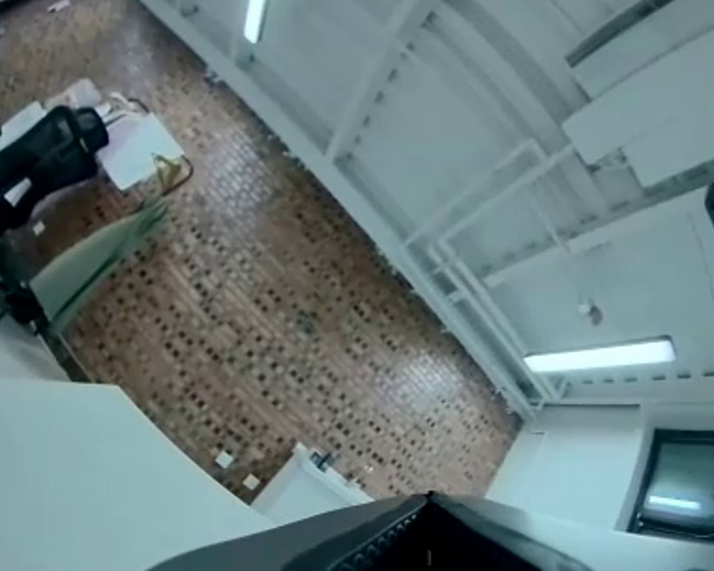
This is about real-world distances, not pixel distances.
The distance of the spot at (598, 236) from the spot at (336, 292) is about 1.89 m.
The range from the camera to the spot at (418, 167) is 2.33 m.
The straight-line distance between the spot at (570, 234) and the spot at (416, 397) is 1.76 m.
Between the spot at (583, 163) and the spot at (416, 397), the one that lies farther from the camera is the spot at (416, 397).
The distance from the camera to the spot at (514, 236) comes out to 2.01 m.
